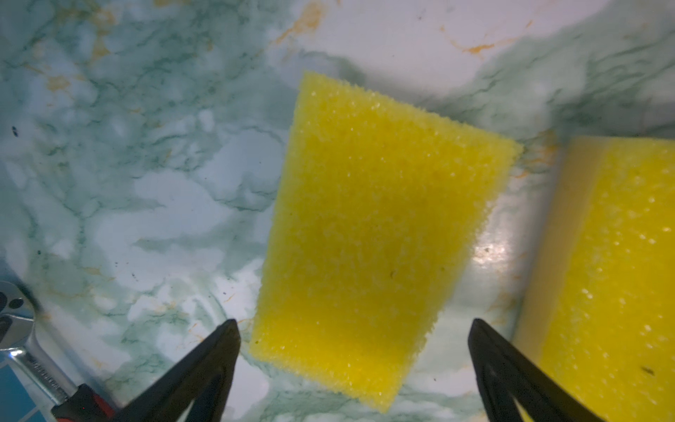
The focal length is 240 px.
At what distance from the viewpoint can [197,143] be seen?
10.6 cm

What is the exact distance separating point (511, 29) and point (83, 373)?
303 millimetres

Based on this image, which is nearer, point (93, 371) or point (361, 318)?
point (361, 318)

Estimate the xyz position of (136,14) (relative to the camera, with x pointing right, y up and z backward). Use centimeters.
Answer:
(-8.7, 6.8, -9.5)

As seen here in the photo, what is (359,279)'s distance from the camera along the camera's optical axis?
8.9 cm

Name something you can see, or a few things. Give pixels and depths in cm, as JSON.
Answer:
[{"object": "lone yellow sponge", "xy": [365, 234], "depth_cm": 8.4}]

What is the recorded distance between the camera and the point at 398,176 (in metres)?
0.077

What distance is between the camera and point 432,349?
118 millimetres

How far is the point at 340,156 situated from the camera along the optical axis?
7.8 cm

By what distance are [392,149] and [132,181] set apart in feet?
0.422

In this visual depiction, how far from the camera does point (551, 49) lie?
78 millimetres

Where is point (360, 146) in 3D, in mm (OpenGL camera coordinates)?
(3, 15, -76)

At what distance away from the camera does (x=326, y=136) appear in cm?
7.6

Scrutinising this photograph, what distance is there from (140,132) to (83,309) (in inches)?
4.85

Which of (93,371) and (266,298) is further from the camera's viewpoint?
(93,371)

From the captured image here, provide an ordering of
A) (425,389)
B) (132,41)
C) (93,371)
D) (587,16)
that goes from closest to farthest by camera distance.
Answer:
(587,16) < (132,41) < (425,389) < (93,371)

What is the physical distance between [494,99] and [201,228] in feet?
0.456

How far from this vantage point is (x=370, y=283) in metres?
0.089
